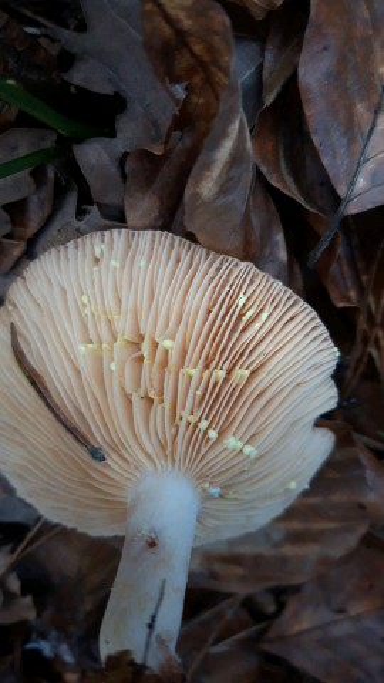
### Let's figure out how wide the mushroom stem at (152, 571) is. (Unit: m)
0.016 m

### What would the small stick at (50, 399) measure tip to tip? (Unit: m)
0.037 m

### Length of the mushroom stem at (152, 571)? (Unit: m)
0.046 m

